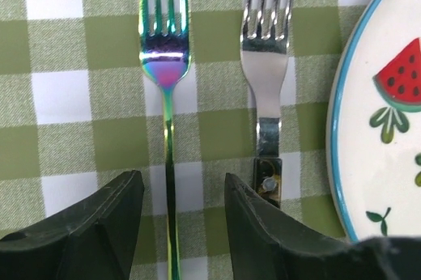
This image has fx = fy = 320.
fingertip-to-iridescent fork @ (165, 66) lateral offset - left 8 millimeters
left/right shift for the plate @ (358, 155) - right 86 millimeters
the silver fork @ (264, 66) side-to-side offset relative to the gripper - right 40 millimeters
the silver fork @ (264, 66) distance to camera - 154 millimeters
